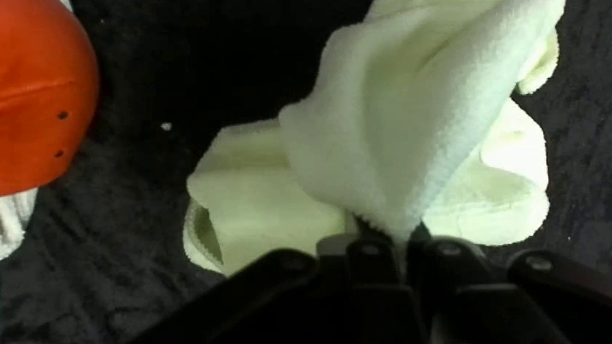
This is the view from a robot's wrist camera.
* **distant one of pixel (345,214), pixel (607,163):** pixel (607,163)
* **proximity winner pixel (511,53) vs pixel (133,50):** pixel (511,53)
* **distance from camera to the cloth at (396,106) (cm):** 15.1
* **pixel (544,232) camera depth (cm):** 38.2
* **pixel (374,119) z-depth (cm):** 15.3
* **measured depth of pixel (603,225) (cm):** 39.7
